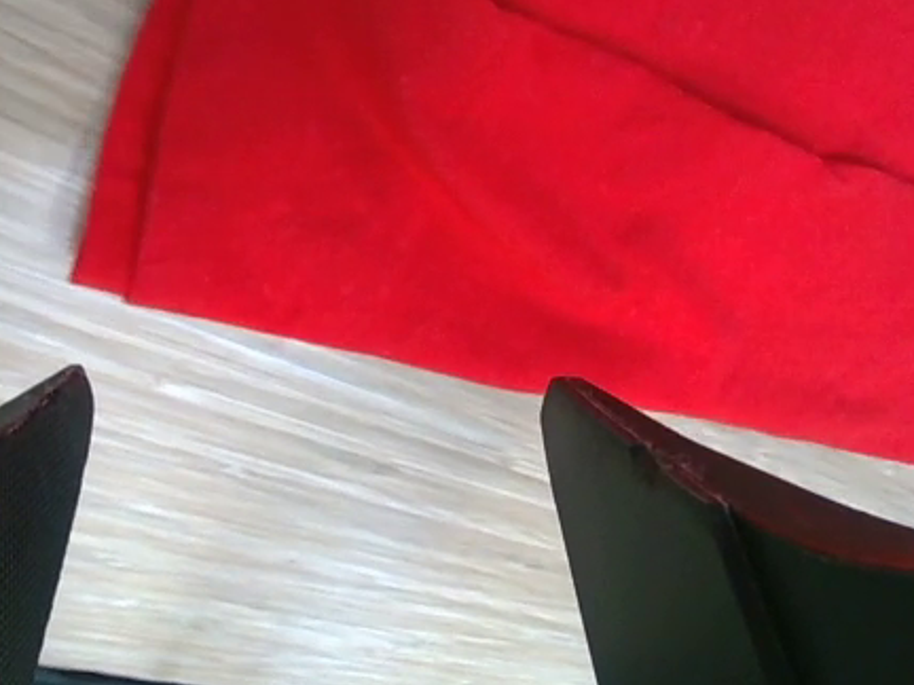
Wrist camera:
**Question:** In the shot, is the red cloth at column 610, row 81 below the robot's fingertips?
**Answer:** No.

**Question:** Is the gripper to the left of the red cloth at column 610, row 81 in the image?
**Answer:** Yes.

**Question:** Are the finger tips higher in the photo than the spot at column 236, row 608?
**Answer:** Yes.

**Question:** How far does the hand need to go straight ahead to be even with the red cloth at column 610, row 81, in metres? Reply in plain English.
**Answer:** The approach-axis offset between the TCP and the red cloth at column 610, row 81 is 0.099 metres.

